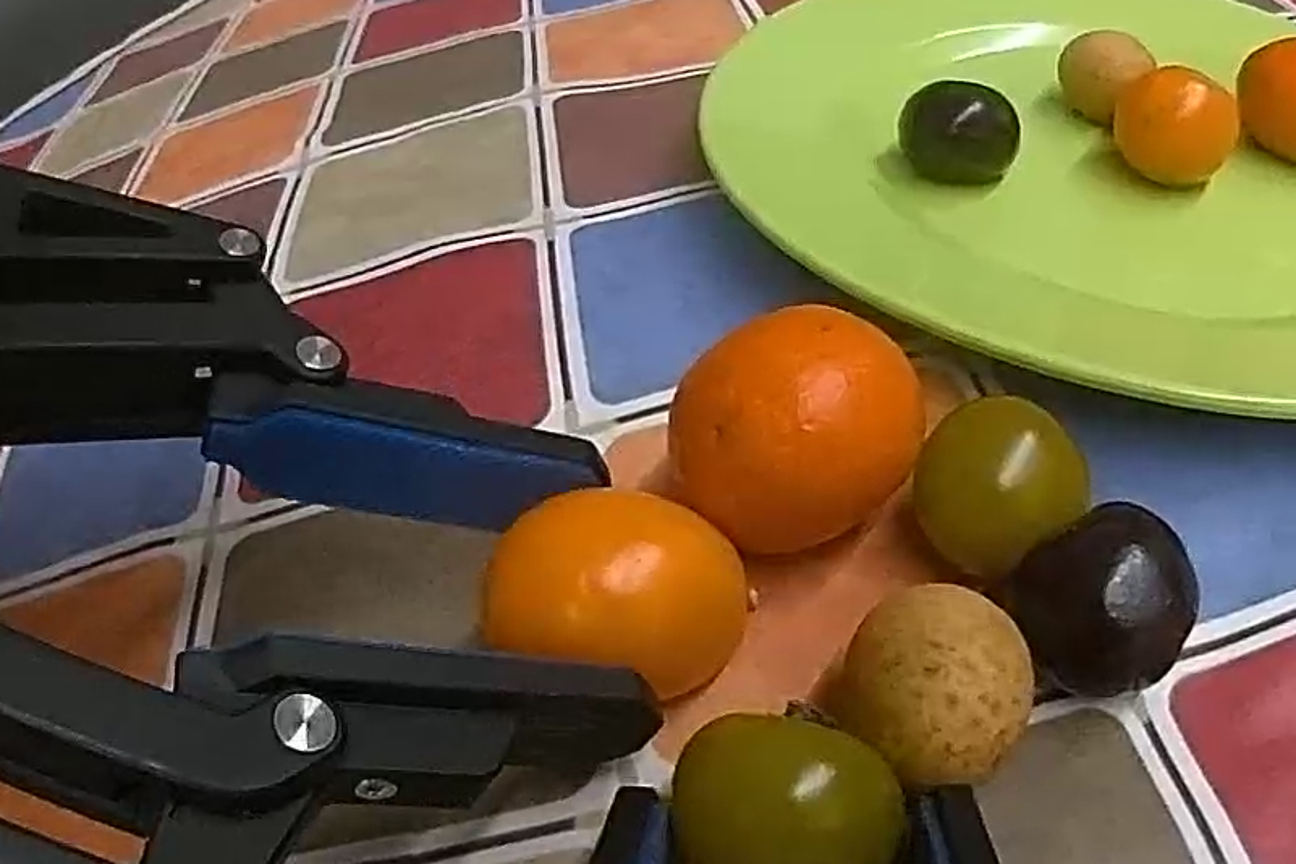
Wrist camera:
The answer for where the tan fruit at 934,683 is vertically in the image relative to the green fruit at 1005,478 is down.
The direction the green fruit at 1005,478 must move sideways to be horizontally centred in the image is left.
